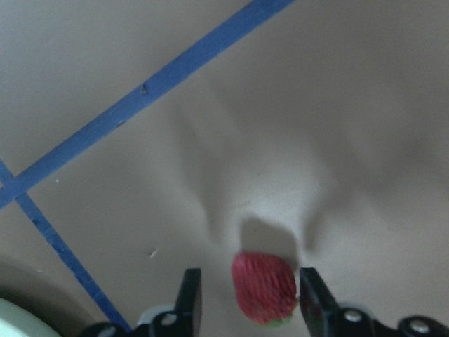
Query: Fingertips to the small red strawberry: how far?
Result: Approximately 0.3 inches
